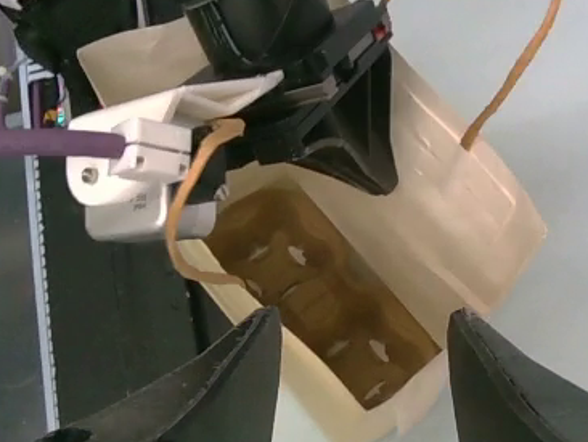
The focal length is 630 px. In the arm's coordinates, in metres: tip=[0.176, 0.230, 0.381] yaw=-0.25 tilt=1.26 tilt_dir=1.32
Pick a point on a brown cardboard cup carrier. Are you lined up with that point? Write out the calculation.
Brown cardboard cup carrier: at (323, 290)
Where the gripper would land if lowered straight down: (374, 440)
Offset right in the picture ≈ -0.039 m
Offset up in the picture ≈ 0.112 m
Picture right, in the arm's axes = (cos(yaw), sin(yaw)) = (cos(-0.25), sin(-0.25)) = (0.969, -0.247)
Picture up, in the arm's axes = (-sin(yaw), cos(yaw)) = (0.247, 0.969)
Move = offset right * picture right + offset up * picture up = -0.039 * (0.969, -0.247) + 0.112 * (0.247, 0.969) = (-0.010, 0.118) m
New position = tip + move = (0.176, 0.230) + (-0.010, 0.118) = (0.166, 0.348) m
Length of the move = sqrt((-0.010)^2 + 0.118^2) = 0.118 m
Lined up (within 0.02 m)? 0.118 >= 0.02, so no
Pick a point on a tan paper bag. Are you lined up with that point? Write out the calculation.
Tan paper bag: at (477, 206)
Where the gripper would land if lowered straight down: (374, 440)
Offset right in the picture ≈ 0.055 m
Offset up in the picture ≈ 0.099 m
Picture right, in the arm's axes = (cos(yaw), sin(yaw)) = (cos(-0.25), sin(-0.25)) = (0.969, -0.247)
Picture up, in the arm's axes = (-sin(yaw), cos(yaw)) = (0.247, 0.969)
Move = offset right * picture right + offset up * picture up = 0.055 * (0.969, -0.247) + 0.099 * (0.247, 0.969) = (0.078, 0.082) m
New position = tip + move = (0.176, 0.230) + (0.078, 0.082) = (0.254, 0.312) m
Length of the move = sqrt(0.078^2 + 0.082^2) = 0.113 m
Lined up (within 0.02 m)? 0.113 >= 0.02, so no
